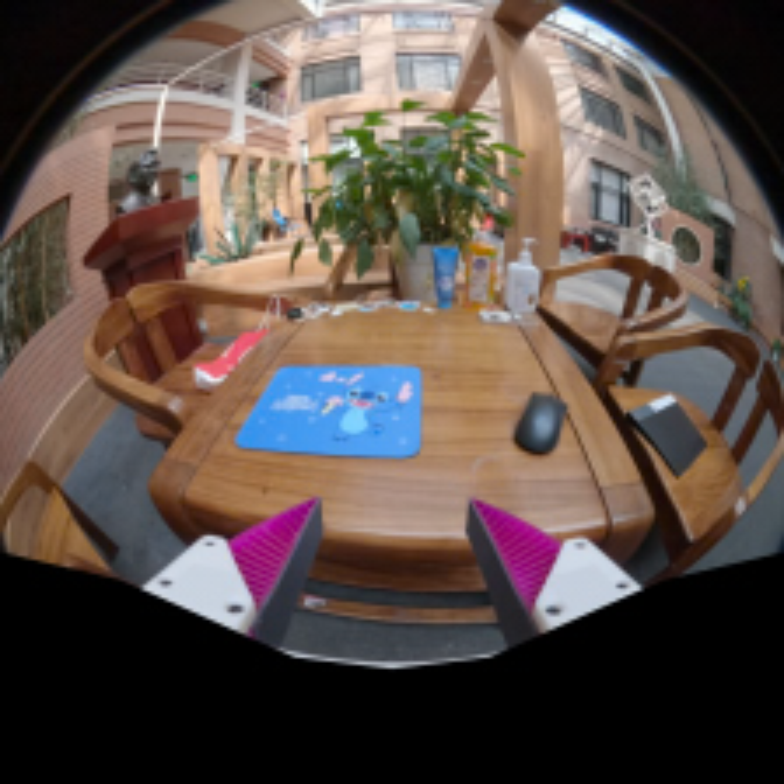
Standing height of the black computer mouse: 3.0 centimeters.
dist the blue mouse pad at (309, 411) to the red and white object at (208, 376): 51.1 centimeters.
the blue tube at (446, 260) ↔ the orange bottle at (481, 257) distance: 8.9 centimeters.
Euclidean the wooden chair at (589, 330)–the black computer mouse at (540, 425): 98.1 centimeters.
